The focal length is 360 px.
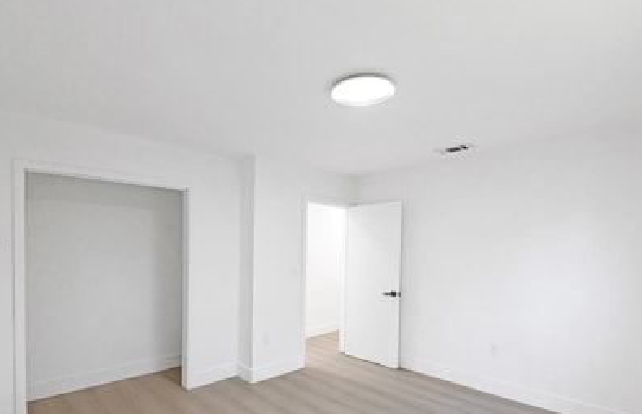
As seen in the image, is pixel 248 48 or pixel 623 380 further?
pixel 623 380

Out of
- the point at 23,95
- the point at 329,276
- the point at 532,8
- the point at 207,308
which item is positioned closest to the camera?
the point at 532,8

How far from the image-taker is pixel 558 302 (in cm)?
324

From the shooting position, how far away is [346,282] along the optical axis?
496 cm

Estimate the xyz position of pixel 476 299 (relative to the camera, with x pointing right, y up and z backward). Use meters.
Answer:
(1.65, -1.01, -3.77)

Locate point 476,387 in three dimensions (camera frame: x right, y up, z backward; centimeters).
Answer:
(163, -192, -362)

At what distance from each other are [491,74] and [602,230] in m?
1.91

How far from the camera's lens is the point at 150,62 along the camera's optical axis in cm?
206

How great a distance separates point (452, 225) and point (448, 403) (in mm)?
1855

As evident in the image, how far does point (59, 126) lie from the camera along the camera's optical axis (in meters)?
2.94

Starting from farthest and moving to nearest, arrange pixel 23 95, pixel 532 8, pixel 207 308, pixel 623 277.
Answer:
pixel 207 308
pixel 623 277
pixel 23 95
pixel 532 8

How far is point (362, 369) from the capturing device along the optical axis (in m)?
4.22

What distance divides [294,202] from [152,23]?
2.74m

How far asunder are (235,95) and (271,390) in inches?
112

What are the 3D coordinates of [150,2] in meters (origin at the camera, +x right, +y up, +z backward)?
(-0.72, 0.83, -1.58)

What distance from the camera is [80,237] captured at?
11.9 ft

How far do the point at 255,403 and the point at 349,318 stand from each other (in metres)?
1.97

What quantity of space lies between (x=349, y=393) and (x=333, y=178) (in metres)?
2.67

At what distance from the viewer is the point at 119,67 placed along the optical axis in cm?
211

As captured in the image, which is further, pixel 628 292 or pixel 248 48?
pixel 628 292

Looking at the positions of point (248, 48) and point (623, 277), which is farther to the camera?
point (623, 277)

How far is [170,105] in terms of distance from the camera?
2.64 metres

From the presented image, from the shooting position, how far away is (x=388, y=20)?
5.60ft
